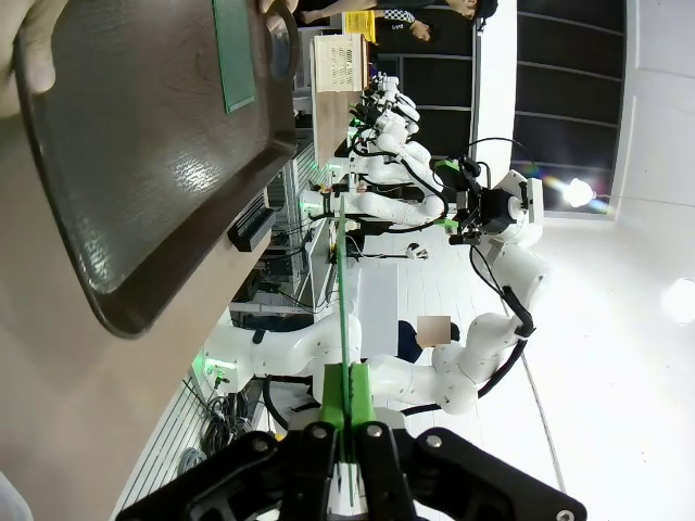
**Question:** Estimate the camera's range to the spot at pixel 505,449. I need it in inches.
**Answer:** 100.9 in

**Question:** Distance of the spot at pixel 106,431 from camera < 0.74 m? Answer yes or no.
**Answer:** yes

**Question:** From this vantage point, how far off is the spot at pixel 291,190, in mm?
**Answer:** 1807 mm

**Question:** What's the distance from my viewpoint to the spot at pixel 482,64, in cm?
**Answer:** 473.7 cm

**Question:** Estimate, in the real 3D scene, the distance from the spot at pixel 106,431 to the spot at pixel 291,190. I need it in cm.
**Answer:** 152.2 cm

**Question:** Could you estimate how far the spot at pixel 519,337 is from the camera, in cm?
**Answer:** 77.2 cm

